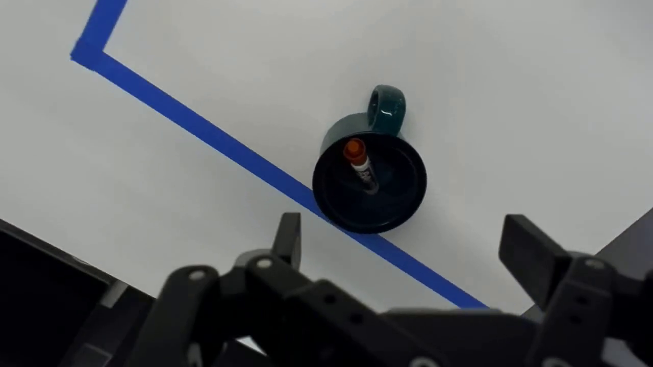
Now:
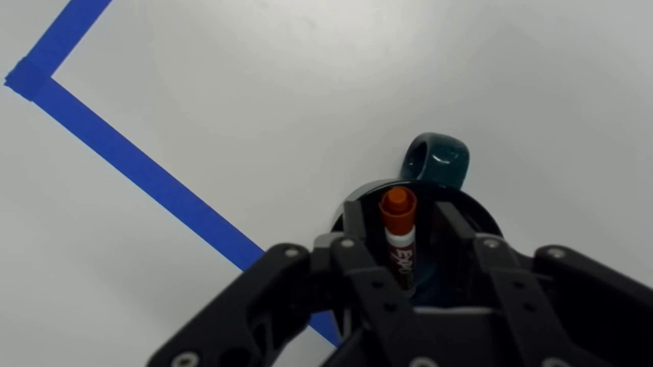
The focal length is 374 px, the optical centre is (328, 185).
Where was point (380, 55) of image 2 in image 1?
[349, 17]
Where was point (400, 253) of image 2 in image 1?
[361, 173]
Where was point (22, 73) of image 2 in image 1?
[81, 49]
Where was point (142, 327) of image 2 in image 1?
[203, 217]
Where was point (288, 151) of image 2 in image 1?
[285, 96]
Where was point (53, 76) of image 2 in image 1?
[104, 50]
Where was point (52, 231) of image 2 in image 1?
[131, 161]
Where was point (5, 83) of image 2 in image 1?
[71, 58]
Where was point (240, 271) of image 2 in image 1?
[261, 180]
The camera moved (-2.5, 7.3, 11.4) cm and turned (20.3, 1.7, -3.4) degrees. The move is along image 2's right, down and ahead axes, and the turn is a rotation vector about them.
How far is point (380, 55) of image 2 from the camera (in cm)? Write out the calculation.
In image 1: (349, 17)
Lens distortion: small
With the camera's turn undone = (349, 17) rotated by (-20.3, -1.7, 3.4) degrees = (342, 161)
Shift in y = 161 - 55 = 106 px
Pixels from centre = 161 - 185 = -24 px
Depth = (focal length × move down - pixels from centre × move ahead) / shift = (374 × 7.3 - (-24) × 11.4) / 106 = (2730.2 - (-273.6)) / 106 = 3003.8 / 106 = 28.3 cm
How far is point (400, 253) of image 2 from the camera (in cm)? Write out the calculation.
In image 1: (361, 173)
Lens distortion: small
With the camera's turn undone = (361, 173) rotated by (-20.3, -1.7, 3.4) degrees = (348, 311)
Shift in y = 311 - 253 = 58 px
Pixels from centre = 311 - 185 = 126 px
Depth = (focal length × move down - pixels from centre × move ahead) / shift = (374 × 7.3 - 126 × 11.4) / 58 = (2730.2 - 1436.4) / 58 = 1293.8 / 58 = 22.3 cm
